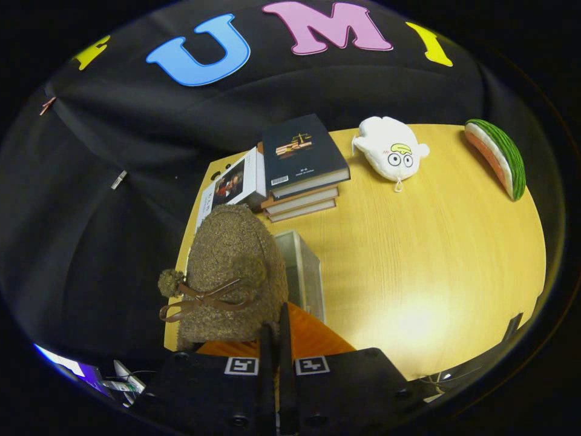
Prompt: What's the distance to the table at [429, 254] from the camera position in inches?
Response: 12.7 inches

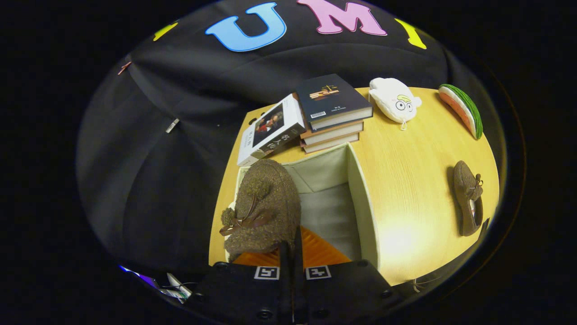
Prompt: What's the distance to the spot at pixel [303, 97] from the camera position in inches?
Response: 15.8 inches

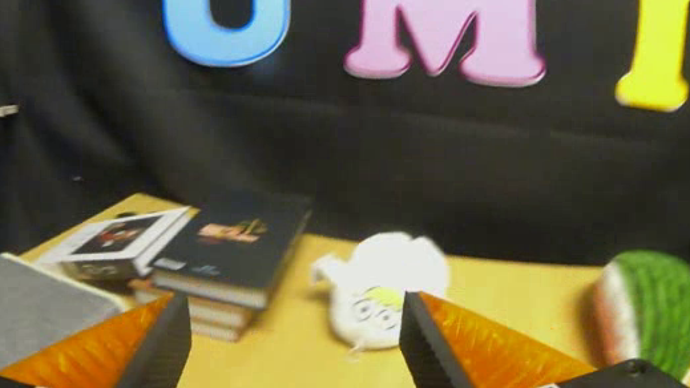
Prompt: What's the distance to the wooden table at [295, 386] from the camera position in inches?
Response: 19.2 inches

